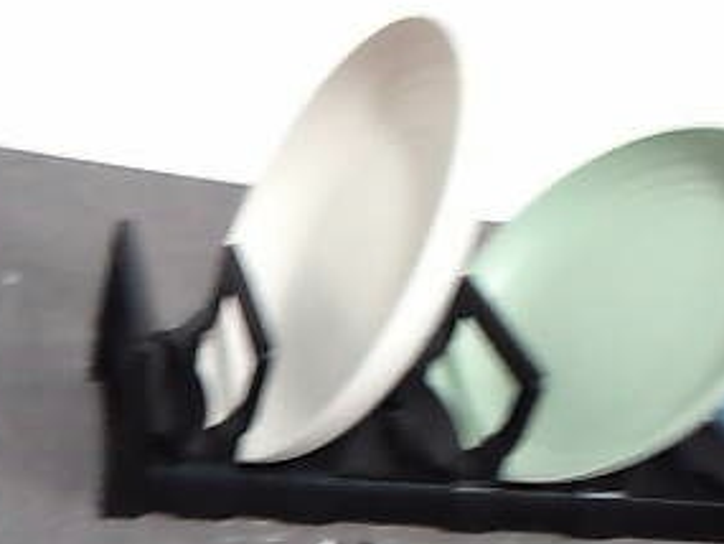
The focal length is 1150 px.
Q: Is distance camera to the green plate @ <636, 296> smaller than 0.33 meters? Format: JSON
A: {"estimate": false}
Q: The cream-white plate @ <356, 237> and point <722, 95>: which one is nearer to the camera? Format: JSON
A: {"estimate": "cream-white plate @ <356, 237>"}
Q: am i right that point <722, 499> is further from camera than point <265, 54>
Format: JSON
A: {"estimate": false}
Q: Which sits closer to the camera, point <435, 469> or point <389, 319>, in this frame? Format: JSON
A: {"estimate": "point <389, 319>"}
Q: How far does point <331, 502> lie from the point of view of this shot (m)? Format: JSON
A: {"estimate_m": 0.482}
Q: Point <280, 247> — depth (m)? Format: JSON
A: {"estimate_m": 0.546}
